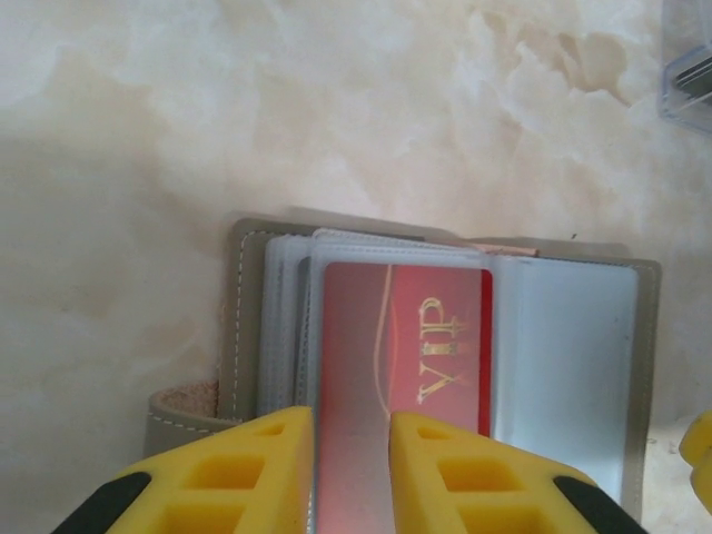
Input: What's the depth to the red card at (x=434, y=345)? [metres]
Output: 0.123 meters
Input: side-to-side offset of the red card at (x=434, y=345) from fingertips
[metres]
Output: 0.023 meters to the right
